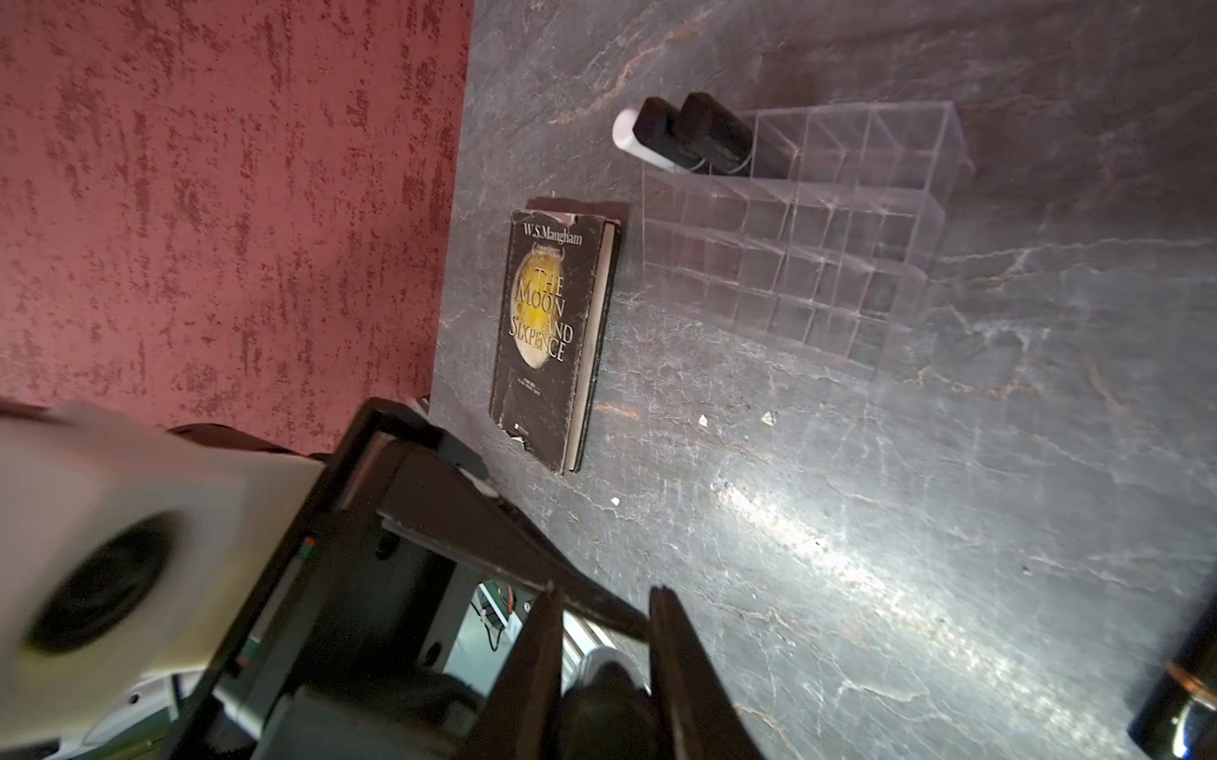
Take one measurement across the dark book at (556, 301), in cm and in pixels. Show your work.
True span ≈ 21.6 cm
Endpoints: (538, 459), (567, 213)
Apparent span = sqrt((567 - 538)^2 + (459 - 213)^2) = 248 px
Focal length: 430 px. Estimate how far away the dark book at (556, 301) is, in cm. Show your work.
Depth = focal length * true span / apparent span = 430 * 21.6 / 248 = 37.5 cm
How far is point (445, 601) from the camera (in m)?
0.148
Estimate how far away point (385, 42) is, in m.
0.531
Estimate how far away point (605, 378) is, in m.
0.375
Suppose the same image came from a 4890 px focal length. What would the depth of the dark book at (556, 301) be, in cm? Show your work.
Depth = focal length * true span / apparent span = 4890 * 21.6 / 248 = 425.9 cm
